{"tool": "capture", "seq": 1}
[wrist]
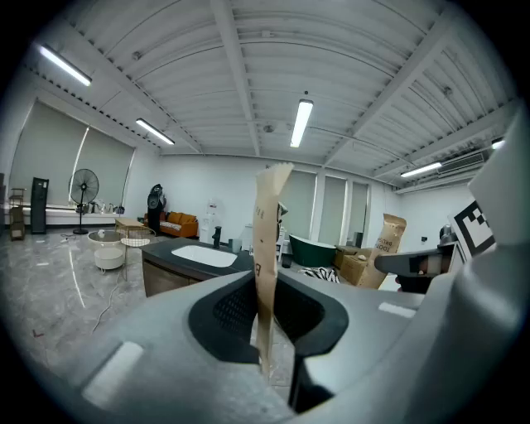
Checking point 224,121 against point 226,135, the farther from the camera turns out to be point 226,135.
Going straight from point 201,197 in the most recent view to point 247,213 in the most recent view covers 1.57 meters.
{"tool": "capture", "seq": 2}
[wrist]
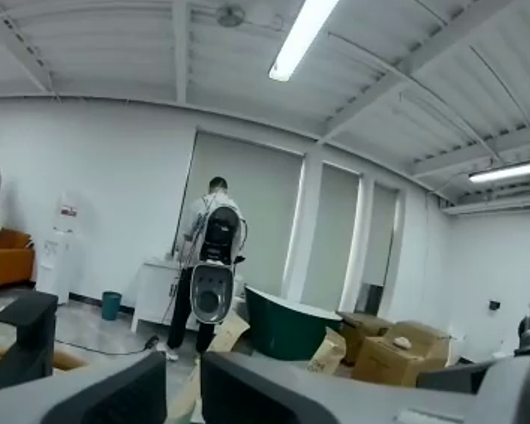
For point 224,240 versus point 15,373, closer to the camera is point 15,373.
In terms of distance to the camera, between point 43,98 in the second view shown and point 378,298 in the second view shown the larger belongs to point 378,298 in the second view shown.
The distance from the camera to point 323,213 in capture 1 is 3.55 meters.
